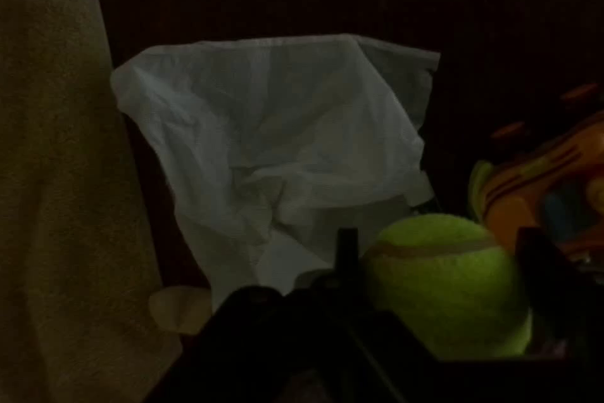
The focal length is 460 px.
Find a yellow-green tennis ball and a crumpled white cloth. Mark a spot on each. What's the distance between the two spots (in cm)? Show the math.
Yellow-green tennis ball: at (444, 287), depth ≈ 14.0 cm
Crumpled white cloth: at (290, 133), depth ≈ 28.7 cm
Difference across the image ≈ 9.4 cm
Depth difference = 28.7 - 14.0 = 14.7 cm
Total distance = √(difference across the image² + depth difference²) = √(9.4² + 14.7²) = 17.4 cm
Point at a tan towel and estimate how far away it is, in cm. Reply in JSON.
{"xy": [30, 182], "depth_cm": 30.4}
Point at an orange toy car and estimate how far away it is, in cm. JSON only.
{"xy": [593, 179], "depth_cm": 23.5}
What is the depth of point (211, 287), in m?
0.319
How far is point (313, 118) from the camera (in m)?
0.282
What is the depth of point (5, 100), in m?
0.294
